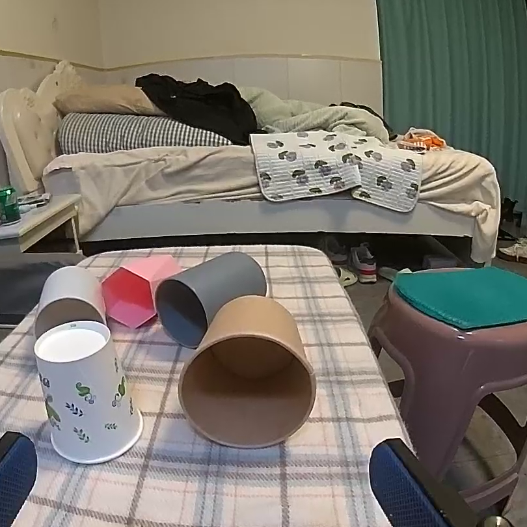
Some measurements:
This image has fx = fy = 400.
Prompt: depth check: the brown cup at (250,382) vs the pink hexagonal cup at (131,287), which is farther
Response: The pink hexagonal cup

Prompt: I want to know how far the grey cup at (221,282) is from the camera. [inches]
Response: 14.8 inches

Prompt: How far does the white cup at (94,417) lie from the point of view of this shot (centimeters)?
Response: 25.1 centimeters

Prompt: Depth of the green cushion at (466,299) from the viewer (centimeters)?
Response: 52.4 centimeters

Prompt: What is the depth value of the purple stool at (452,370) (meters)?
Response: 0.475 meters

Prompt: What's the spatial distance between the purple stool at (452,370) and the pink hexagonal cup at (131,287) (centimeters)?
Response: 43.4 centimeters

